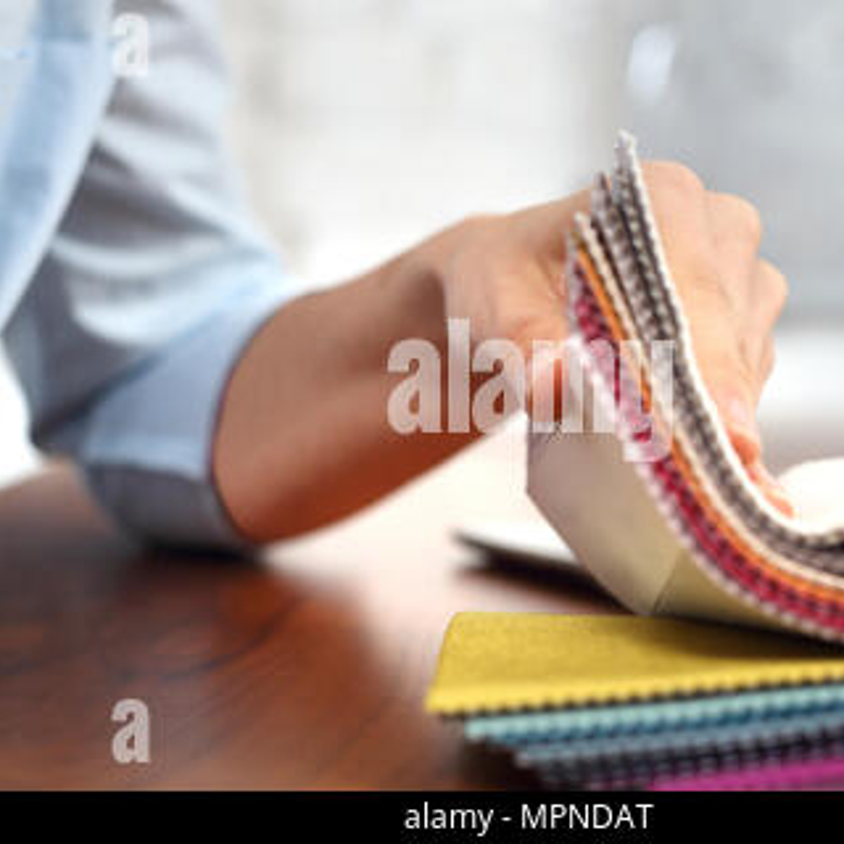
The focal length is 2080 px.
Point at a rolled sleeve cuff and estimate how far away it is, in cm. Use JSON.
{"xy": [175, 431], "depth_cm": 78.7}
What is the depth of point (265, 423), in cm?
75.4
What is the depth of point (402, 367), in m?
0.70
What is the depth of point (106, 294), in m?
0.81
